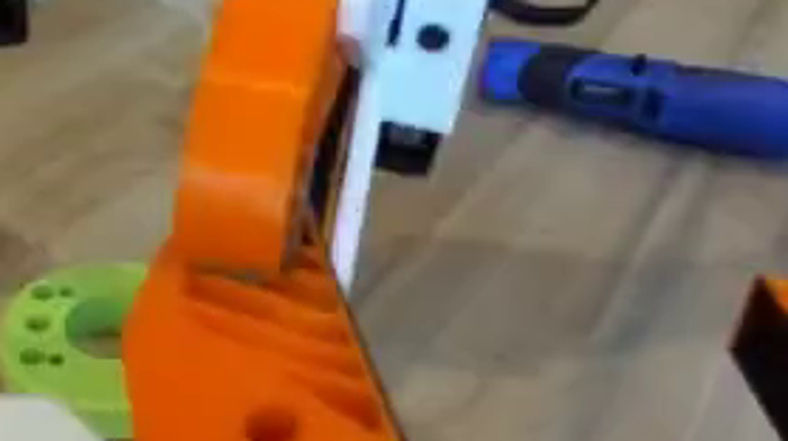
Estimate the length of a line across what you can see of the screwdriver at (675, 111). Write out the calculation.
Physical size ≈ 4.3 cm
Edge pixels: (671, 140), (684, 65)
Size in the image = sqrt((684 - 671)^2 + (140 - 65)^2) = 76 px
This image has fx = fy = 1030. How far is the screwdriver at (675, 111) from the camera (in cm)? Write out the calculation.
Distance from the camera = focal length * physical size / size in the image = 1030 * 4.3 / 76 = 58.3 cm
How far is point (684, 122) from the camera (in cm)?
58.9
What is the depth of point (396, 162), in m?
0.281
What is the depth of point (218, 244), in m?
0.162
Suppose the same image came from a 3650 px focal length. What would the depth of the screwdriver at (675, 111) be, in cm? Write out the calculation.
Distance from the camera = focal length * physical size / size in the image = 3650 * 4.3 / 76 = 206.5 cm
